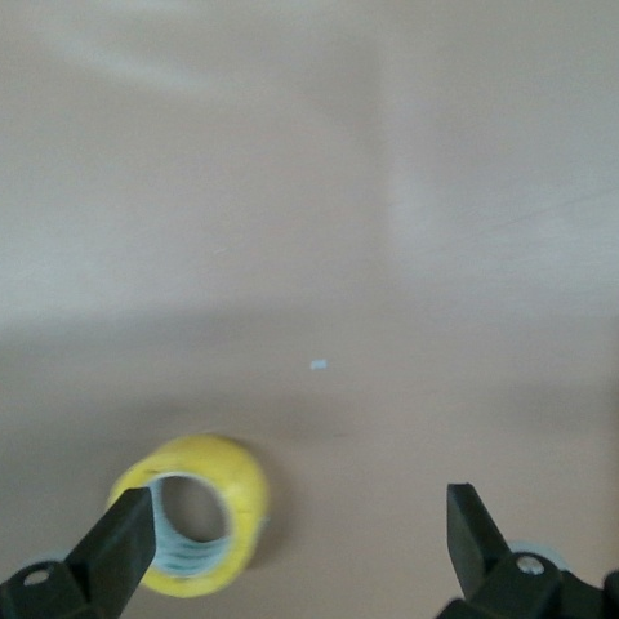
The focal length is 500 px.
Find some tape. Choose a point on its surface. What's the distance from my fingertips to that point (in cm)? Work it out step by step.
Where the fingertips would meet: at (302, 493), depth ≈ 16.4 cm
Tape: at (187, 568), depth ≈ 36.6 cm
Forward = object depth − fingertip depth = 36.6 − 16.4 = 20.2 cm
Right of the fingertips ≈ -9.9 cm
Down from the fingertips ≈ 13.0 cm
Total distance = √(forward² + right² + down²) = √(20.2² + (-9.9)² + 13.0²) = 26.0 cm
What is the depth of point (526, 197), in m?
0.387
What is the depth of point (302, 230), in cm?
40.2
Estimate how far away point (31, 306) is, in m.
0.424
